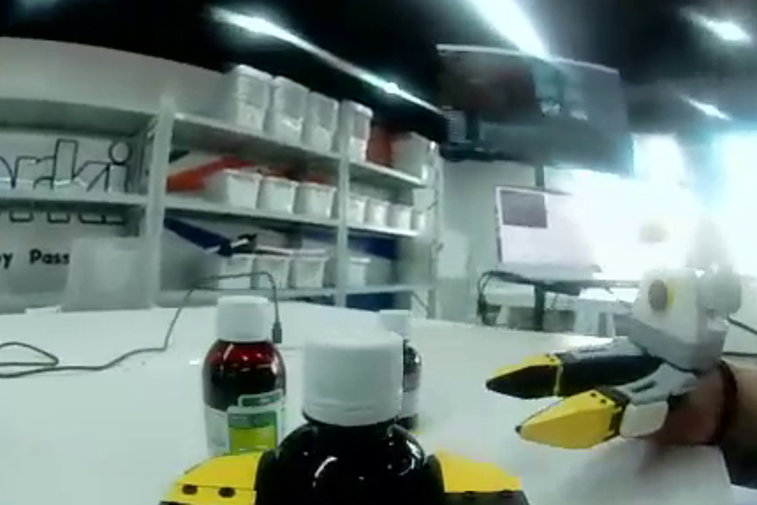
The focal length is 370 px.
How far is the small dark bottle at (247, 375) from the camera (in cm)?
20.1
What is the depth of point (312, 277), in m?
2.872
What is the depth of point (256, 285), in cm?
244.0
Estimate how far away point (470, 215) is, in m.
4.059
